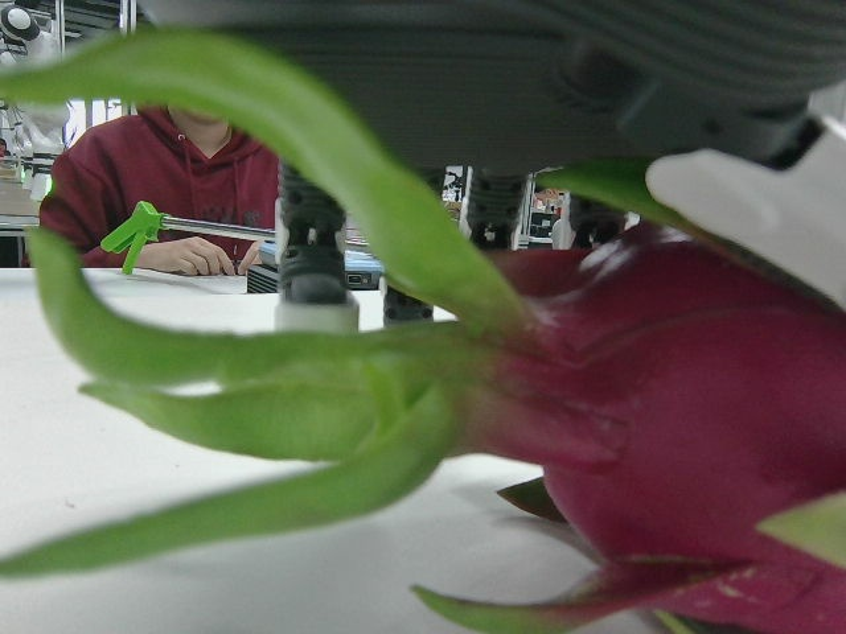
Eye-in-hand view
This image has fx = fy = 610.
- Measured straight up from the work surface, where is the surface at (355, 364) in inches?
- Its height is 2.6 inches.
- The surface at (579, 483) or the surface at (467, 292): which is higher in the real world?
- It's the surface at (467, 292).
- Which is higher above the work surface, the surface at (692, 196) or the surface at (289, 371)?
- It's the surface at (692, 196).
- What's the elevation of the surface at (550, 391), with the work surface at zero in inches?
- It's 2.7 inches up.
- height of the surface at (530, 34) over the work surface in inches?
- Its height is 4.8 inches.
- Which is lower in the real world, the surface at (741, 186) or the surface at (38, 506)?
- The surface at (38, 506) is lower.
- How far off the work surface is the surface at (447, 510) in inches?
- Its height is 0.0 inches.
